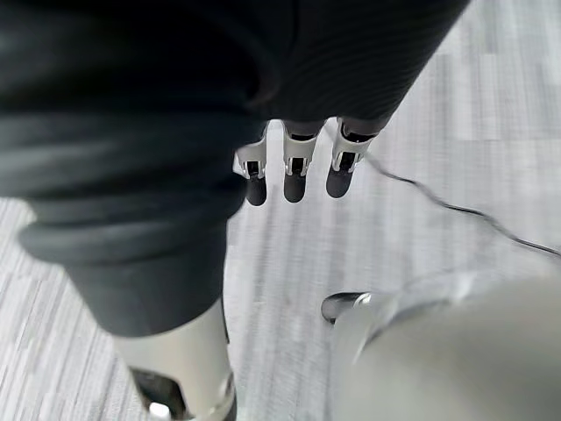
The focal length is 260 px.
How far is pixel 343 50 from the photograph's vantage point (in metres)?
0.058

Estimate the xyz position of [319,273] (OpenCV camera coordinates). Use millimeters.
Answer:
(97, 110, 563)

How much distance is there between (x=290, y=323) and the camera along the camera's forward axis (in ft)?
1.820

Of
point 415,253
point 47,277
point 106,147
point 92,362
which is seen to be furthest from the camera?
point 47,277

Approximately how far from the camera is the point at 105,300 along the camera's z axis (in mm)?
61

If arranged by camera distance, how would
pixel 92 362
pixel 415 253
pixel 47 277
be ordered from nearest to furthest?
pixel 415 253 → pixel 92 362 → pixel 47 277

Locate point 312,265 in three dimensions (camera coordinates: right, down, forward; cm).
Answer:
(8.4, 9.5, 57.1)

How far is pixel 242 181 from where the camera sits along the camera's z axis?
69 millimetres

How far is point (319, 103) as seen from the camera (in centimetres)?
7.6

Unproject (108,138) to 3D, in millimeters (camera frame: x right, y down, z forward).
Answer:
(-28, -14, 44)

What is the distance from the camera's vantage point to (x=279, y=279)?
0.587 m

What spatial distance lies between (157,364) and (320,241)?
1.736 ft

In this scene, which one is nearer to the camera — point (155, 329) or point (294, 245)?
point (155, 329)

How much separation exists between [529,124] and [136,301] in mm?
730

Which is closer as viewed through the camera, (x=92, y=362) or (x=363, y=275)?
(x=363, y=275)

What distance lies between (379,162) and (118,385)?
81.8 centimetres

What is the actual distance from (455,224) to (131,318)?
1.952 feet

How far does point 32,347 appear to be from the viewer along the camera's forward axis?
0.818m

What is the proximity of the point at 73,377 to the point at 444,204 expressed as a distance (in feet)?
3.339

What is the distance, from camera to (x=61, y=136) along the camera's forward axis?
0.042 metres

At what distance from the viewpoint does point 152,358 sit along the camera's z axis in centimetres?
6.6

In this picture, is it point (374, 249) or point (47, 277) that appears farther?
point (47, 277)

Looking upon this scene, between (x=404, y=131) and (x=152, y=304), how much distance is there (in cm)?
65.1
